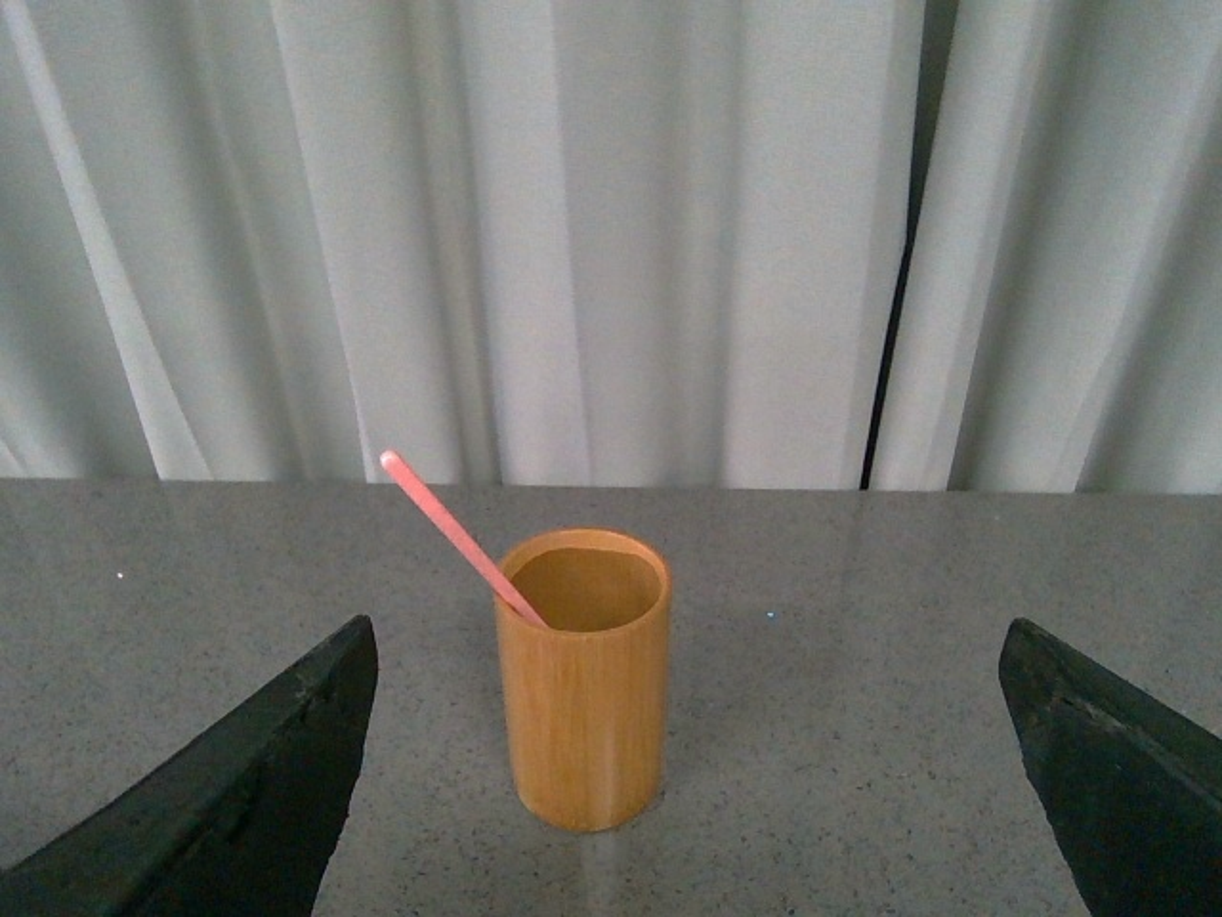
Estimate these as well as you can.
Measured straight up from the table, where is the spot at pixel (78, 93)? roughly 31.4 centimetres
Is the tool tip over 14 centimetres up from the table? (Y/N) Y
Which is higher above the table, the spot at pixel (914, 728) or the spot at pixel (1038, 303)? the spot at pixel (1038, 303)
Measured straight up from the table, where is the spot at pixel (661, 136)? roughly 28.0 centimetres
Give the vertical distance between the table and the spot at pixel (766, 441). roughly 4.4 centimetres
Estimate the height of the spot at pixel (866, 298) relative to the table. roughly 16.9 centimetres
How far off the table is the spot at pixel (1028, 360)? roughly 11.3 centimetres
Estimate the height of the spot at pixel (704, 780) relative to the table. roughly 0.0 centimetres
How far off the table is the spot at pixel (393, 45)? roughly 33.8 centimetres
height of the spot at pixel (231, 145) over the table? roughly 27.4 centimetres
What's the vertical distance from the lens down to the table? roughly 34.2 centimetres
